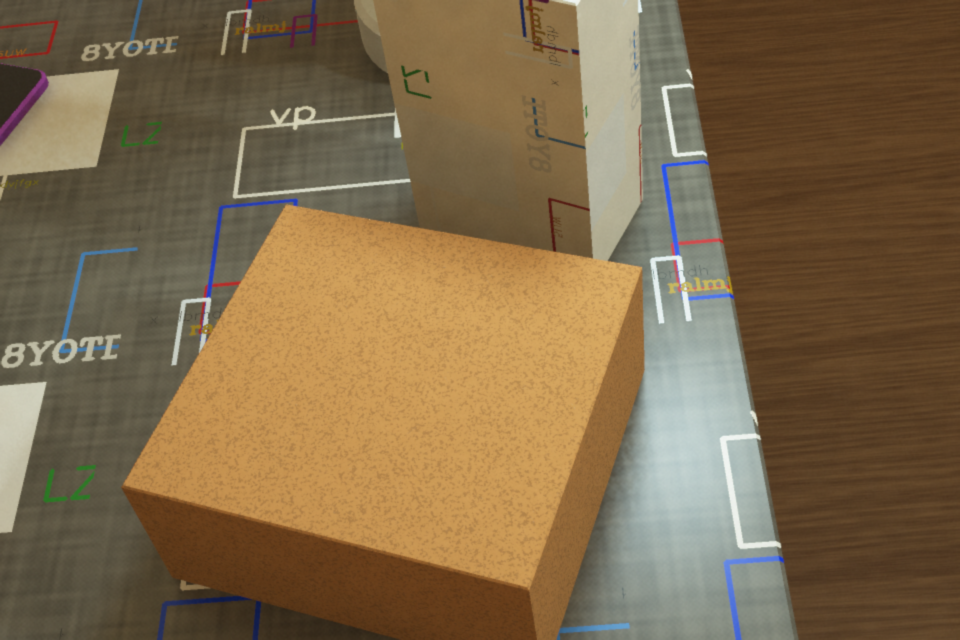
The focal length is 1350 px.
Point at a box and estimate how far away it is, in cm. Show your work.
Position in the image: (398, 429)
Edges: (193, 364), (609, 477)
Apparent size = sqrt((609 - 193)^2 + (477 - 364)^2) = 431 px
True size: about 18.3 cm
Distance from the camera = focal length * true size / apparent size = 1350 * 18.3 / 431 = 57.3 cm
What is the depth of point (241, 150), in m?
0.763
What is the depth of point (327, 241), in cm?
60.7
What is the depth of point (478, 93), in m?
0.607
